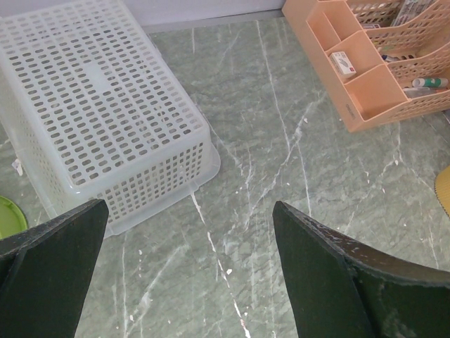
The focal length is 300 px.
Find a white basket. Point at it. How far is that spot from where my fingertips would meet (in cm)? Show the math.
Where the fingertips would meet: pixel (188, 206), depth: about 14.9 cm
White basket: pixel (105, 124), depth: about 37.2 cm
Forward = object depth - fingertip depth = 37.2 - 14.9 = 22.3 cm
Right of the fingertips: about -11.1 cm
Down from the fingertips: about -7.4 cm
Distance = sqrt(forward^2 + right^2 + down^2) = sqrt(22.3^2 + (-11.1)^2 + (-7.4)^2) = 26.0 cm
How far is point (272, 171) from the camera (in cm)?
51.3
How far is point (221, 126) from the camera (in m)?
0.526
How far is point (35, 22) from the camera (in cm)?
40.6
